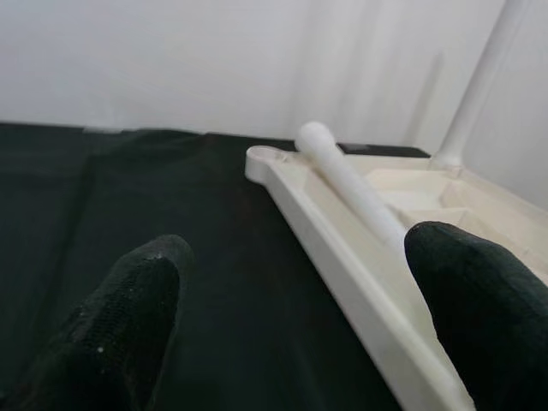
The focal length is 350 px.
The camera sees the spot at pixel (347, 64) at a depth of 63.9 cm.
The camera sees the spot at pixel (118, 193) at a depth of 36.8 cm.
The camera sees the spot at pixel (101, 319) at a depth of 6.2 cm.
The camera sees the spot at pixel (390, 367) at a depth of 20.9 cm.
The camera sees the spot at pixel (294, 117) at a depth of 65.4 cm.
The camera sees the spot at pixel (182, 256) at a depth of 9.2 cm.
